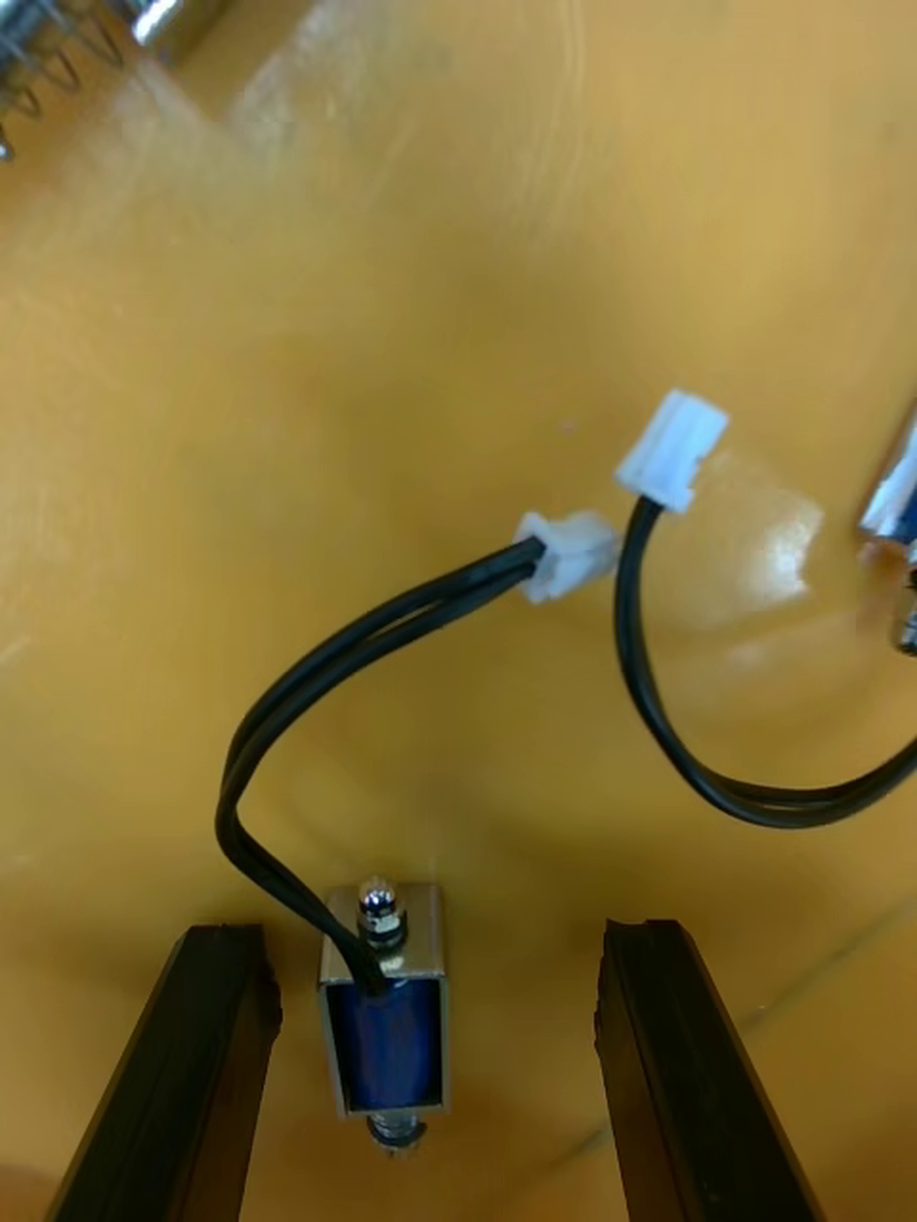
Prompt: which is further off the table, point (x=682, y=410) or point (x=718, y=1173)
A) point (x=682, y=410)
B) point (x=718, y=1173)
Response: B) point (x=718, y=1173)

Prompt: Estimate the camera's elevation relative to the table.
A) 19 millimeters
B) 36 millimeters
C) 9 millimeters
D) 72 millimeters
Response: D) 72 millimeters

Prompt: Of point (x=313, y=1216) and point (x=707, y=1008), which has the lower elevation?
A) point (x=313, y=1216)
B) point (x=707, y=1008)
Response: A) point (x=313, y=1216)

